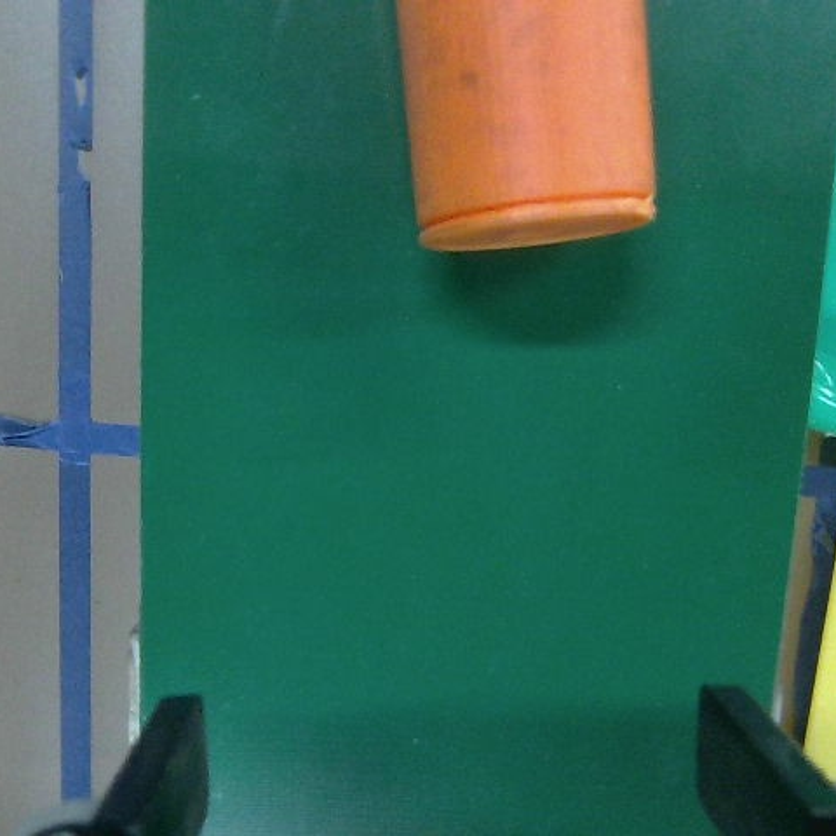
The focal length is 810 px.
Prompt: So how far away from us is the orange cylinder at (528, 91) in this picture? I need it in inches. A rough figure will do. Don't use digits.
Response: Five inches

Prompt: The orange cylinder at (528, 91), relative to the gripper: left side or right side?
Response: Right

